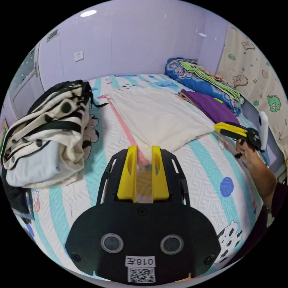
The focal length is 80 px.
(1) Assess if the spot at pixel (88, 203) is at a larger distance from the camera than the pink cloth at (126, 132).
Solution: No.
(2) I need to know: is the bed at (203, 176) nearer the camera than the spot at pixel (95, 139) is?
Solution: Yes.
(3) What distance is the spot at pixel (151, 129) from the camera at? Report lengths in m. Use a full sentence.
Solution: From the lens, the spot at pixel (151, 129) is about 0.249 m away.
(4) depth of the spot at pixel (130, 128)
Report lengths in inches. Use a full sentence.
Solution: The camera is separated from the spot at pixel (130, 128) by 9.9 in.
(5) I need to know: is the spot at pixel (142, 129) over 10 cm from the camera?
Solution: Yes.
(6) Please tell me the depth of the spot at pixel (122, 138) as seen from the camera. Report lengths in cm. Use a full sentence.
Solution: The distance from the camera to the spot at pixel (122, 138) is 23.7 cm.
